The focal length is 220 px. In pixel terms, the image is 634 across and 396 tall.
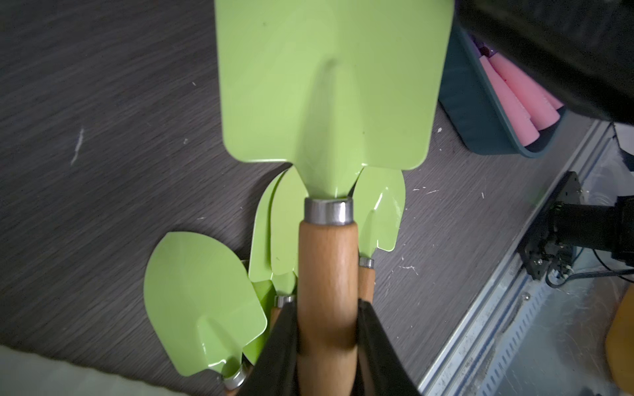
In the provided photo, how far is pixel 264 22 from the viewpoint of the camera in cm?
6.2

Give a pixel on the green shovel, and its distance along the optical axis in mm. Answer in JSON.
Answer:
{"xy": [325, 85], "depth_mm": 68}

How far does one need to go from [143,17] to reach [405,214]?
0.919ft

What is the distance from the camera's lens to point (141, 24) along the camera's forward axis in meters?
0.16

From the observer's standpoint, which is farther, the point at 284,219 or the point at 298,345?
the point at 284,219

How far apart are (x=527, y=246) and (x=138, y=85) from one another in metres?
0.50

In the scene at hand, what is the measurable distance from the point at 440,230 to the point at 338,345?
255 mm

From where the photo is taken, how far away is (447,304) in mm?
283

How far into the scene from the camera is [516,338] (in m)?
0.34

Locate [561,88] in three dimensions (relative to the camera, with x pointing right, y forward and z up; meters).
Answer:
(0.068, 0.063, 0.027)

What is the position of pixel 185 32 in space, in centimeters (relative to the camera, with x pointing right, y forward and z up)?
(-10.4, 16.7, 11.3)

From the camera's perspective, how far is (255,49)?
0.208 feet

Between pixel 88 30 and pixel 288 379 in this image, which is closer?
pixel 288 379

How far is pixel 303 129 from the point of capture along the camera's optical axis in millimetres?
70

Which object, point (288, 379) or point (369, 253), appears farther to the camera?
point (369, 253)

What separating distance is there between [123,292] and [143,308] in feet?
0.05

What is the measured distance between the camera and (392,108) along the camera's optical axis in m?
0.07

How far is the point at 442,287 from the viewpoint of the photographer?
27.8 centimetres

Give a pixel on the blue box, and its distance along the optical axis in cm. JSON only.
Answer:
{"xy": [469, 113], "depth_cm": 24.5}
